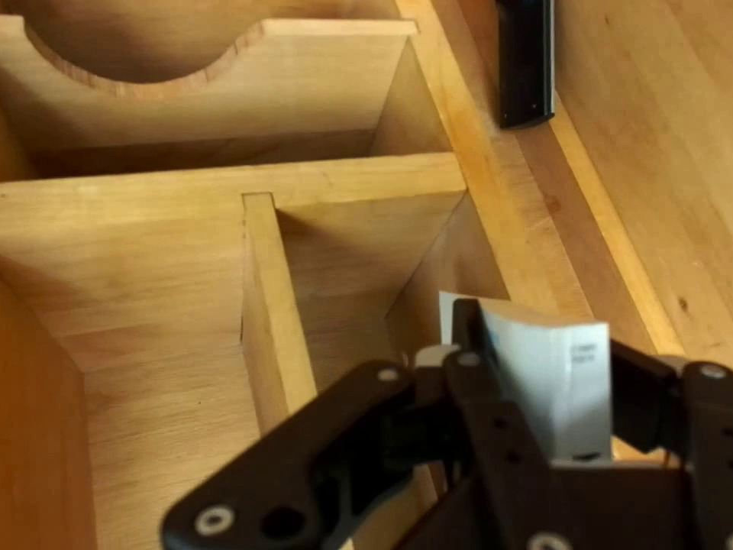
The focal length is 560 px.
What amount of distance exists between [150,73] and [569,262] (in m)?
0.288

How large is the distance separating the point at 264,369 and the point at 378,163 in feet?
0.292

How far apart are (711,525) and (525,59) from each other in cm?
37.0

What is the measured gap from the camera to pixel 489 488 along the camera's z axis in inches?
3.07

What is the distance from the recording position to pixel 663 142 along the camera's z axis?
0.319 meters

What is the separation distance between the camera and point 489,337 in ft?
0.458

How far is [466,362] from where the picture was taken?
0.409ft

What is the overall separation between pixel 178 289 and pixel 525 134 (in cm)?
29.0

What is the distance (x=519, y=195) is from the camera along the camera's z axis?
16.02 inches

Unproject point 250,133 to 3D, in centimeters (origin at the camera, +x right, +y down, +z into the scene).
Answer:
(-5.6, -6.9, 27.7)

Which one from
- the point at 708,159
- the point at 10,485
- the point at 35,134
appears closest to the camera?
the point at 10,485

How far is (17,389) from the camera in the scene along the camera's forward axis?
0.614ft

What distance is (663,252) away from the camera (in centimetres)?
32.9

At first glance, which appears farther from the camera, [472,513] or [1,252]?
[1,252]

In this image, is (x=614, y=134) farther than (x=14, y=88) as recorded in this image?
Yes

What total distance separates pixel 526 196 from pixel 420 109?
0.617 feet

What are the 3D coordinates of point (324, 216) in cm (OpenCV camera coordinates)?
(-1.5, -2.1, 20.5)

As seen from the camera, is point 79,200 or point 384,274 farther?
point 384,274

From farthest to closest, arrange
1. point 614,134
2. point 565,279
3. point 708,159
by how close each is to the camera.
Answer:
point 565,279, point 614,134, point 708,159

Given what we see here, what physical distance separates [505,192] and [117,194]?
13.7cm

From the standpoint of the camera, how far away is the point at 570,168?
0.373 metres

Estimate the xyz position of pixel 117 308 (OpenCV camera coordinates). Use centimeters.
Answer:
(-9.8, 1.3, 23.0)

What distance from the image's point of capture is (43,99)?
0.744 feet
